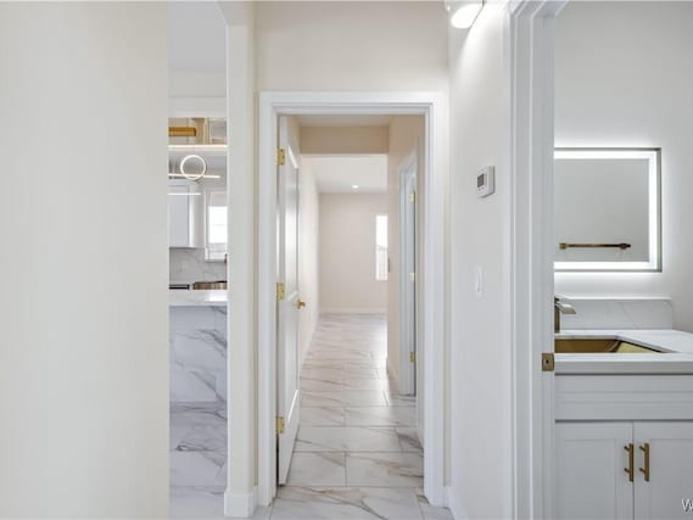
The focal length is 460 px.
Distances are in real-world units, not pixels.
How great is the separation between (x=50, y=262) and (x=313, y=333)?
6729mm

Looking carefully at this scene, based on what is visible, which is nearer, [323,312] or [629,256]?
[629,256]

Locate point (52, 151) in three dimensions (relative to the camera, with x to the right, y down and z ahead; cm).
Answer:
(-44, -16, 71)

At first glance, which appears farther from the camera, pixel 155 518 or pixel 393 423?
pixel 393 423

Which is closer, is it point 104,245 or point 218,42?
point 104,245

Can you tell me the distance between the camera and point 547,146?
1.41 meters

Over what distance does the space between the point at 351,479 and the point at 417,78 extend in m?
2.17

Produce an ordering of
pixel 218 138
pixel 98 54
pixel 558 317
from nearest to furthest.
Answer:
pixel 98 54 → pixel 558 317 → pixel 218 138

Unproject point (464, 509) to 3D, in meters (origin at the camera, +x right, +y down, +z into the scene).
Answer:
(0.53, 1.12, 2.04)

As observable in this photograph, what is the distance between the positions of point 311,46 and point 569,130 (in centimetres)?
137

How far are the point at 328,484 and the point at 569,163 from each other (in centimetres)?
212

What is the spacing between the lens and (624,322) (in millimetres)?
2230

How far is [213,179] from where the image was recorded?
5.40 metres

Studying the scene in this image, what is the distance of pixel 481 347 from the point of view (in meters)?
1.78

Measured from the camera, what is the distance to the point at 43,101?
2.26 feet

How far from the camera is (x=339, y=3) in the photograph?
229cm

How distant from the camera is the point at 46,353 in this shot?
697mm

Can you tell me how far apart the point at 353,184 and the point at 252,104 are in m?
6.53

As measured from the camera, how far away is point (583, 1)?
2248mm

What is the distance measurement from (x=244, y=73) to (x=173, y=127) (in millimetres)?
2910

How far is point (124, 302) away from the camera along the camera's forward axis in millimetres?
939

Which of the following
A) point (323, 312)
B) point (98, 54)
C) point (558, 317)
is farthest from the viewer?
point (323, 312)

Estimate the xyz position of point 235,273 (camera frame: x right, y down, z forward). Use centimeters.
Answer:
(-52, 6, 220)
